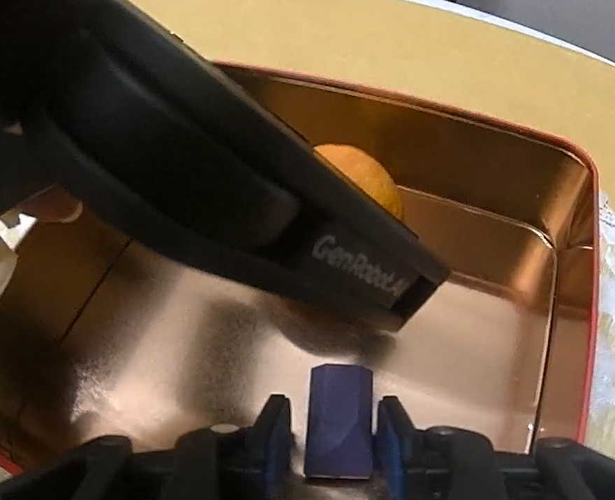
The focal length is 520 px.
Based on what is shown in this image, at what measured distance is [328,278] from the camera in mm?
82

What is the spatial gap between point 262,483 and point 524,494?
49 mm

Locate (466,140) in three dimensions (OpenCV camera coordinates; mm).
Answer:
(64, -45, 201)

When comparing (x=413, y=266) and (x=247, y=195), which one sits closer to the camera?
(x=247, y=195)

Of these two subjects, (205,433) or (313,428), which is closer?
(205,433)

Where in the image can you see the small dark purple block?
(338, 420)

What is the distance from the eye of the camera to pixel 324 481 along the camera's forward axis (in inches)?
6.34

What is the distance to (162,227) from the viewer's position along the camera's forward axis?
0.062 m

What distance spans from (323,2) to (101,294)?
302 mm

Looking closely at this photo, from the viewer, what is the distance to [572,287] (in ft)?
0.555

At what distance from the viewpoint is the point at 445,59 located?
13.03 inches

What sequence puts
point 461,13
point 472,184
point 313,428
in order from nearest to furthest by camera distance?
point 313,428 < point 472,184 < point 461,13

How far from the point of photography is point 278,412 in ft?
0.396

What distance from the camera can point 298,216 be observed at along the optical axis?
0.070 meters

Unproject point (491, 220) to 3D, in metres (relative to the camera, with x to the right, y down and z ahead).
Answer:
(0.082, -0.014, 0.224)

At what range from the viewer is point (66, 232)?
0.184m

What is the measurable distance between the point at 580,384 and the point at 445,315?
0.264 ft

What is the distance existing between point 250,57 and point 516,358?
258mm
